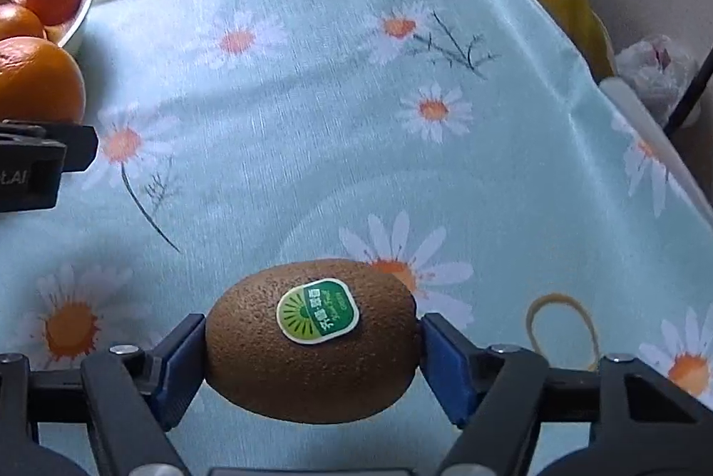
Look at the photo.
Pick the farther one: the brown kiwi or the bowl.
bowl

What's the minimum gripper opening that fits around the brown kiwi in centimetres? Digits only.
5.2

